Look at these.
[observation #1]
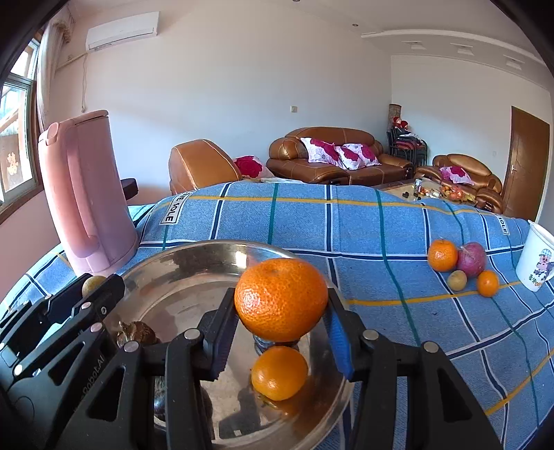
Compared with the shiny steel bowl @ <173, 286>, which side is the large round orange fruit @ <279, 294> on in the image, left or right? right
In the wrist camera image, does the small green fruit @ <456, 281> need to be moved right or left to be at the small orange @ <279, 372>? left
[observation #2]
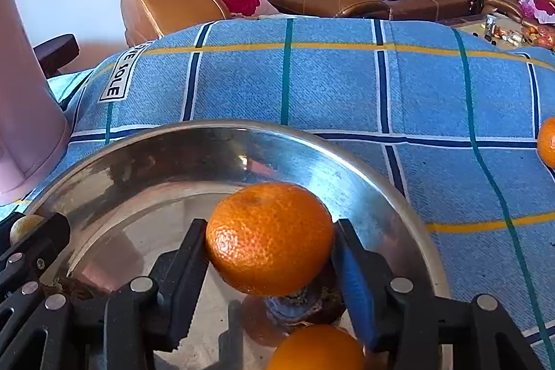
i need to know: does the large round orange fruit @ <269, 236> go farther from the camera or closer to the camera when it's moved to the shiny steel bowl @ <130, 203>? farther
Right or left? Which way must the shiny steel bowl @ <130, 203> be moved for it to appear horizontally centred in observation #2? right
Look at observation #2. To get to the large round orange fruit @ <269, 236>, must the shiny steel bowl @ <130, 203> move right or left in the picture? right
